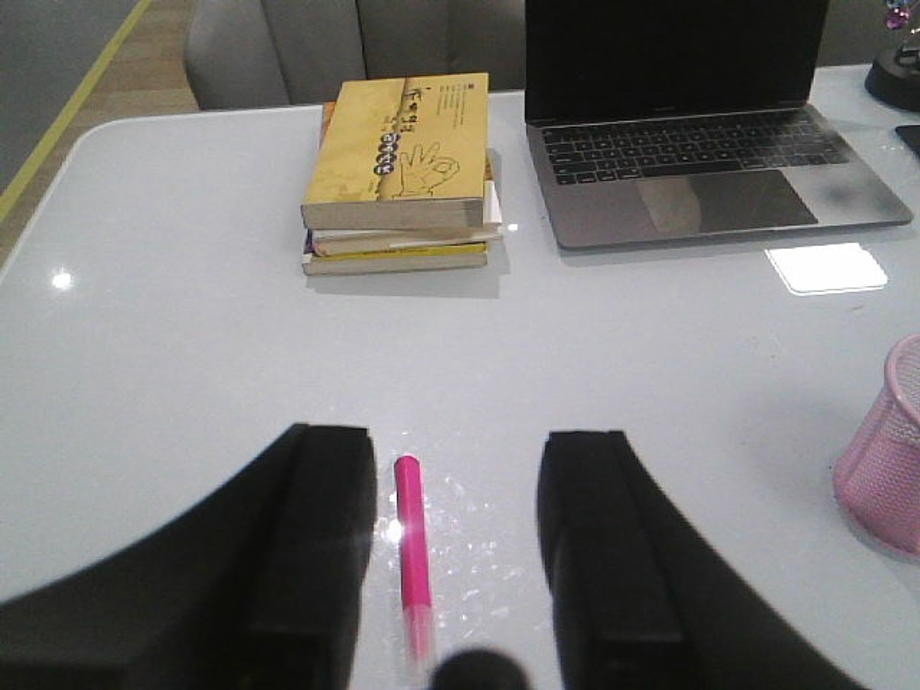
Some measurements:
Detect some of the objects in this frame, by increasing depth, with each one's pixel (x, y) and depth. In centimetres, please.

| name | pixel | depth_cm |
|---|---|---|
| pink marker | [416, 594] | 37.7 |
| pink mesh pen holder | [877, 477] | 38.5 |
| book | [319, 242] | 57.3 |
| book | [465, 255] | 58.0 |
| book | [404, 153] | 59.9 |
| laptop | [661, 120] | 73.2 |
| gray chair | [240, 53] | 94.1 |

